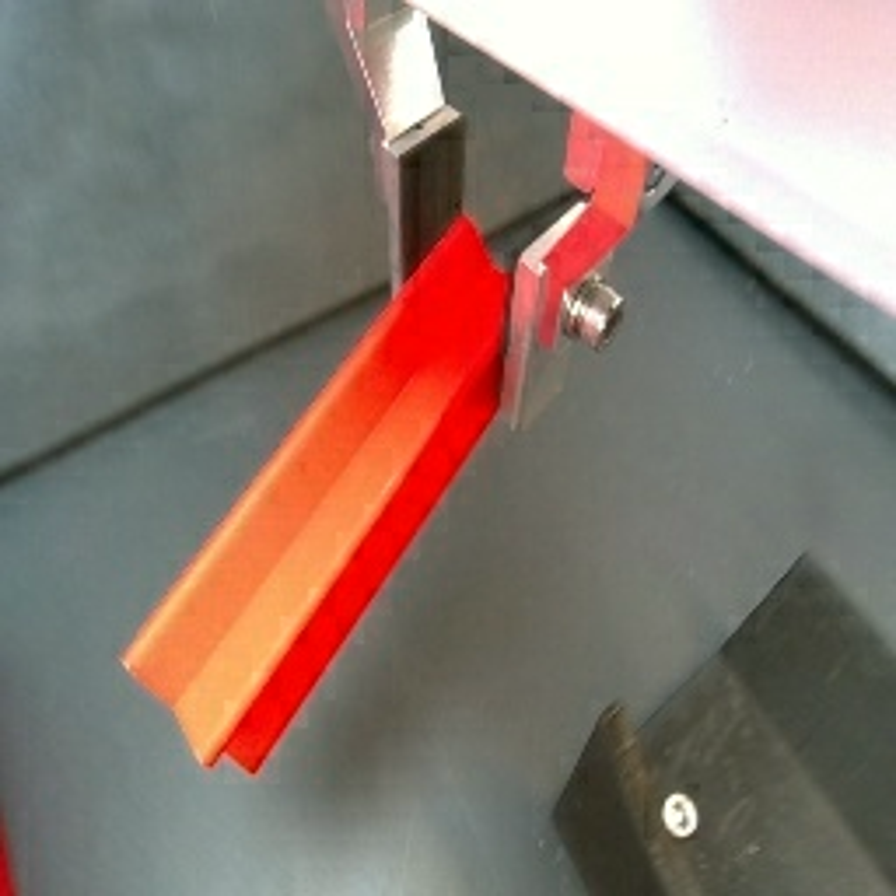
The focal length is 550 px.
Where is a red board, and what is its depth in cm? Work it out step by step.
Position in the image: (264, 610)
Edges: (279, 453), (409, 542)
Size in pixels = √((409 − 279)² + (542 − 453)²) = 158 px
True size ≈ 3.6 cm
Distance from the camera = focal length × true size / size in pixels = 550 × 3.6 / 158 = 12.5 cm
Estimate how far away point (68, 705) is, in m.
0.202
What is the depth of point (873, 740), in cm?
16.8
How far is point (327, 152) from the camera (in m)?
0.283
